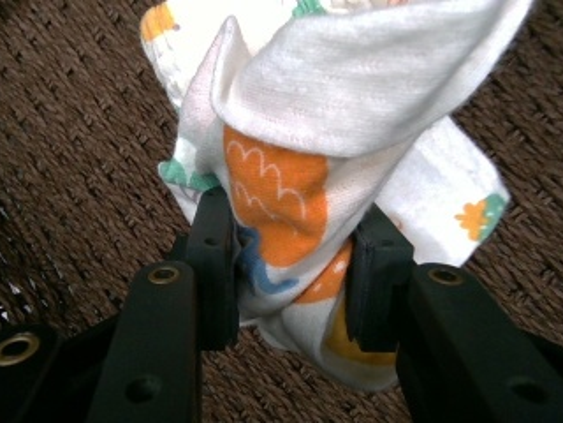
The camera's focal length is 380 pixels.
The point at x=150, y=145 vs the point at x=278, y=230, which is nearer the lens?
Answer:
point at x=278, y=230
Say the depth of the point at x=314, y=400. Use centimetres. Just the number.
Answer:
17.0
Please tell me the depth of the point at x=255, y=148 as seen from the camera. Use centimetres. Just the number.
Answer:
7.2
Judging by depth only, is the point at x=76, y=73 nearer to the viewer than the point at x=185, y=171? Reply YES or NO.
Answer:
NO
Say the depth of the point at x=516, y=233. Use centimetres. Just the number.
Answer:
15.5
